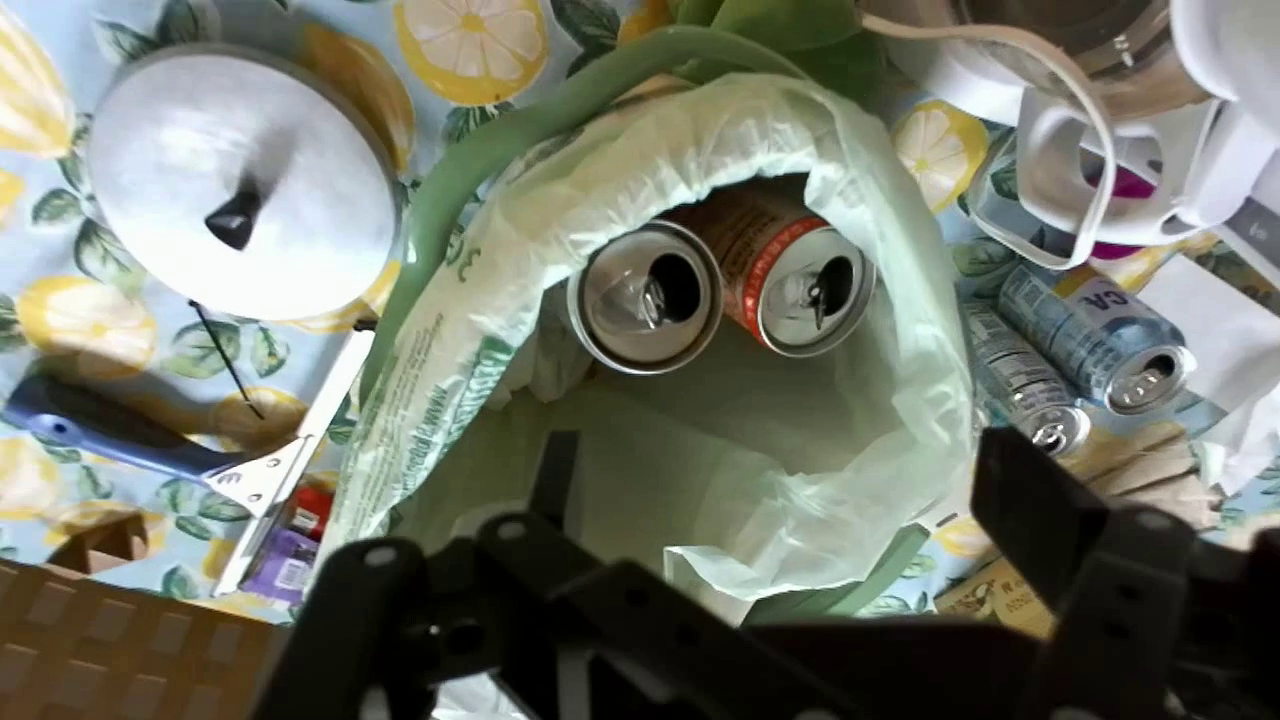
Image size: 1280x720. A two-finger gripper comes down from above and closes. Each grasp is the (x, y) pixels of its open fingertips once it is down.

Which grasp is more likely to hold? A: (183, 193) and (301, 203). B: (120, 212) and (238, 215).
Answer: A

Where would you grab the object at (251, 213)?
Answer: [[206, 181], [283, 233]]

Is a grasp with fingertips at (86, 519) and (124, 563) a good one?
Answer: Yes

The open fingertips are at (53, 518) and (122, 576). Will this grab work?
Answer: Yes

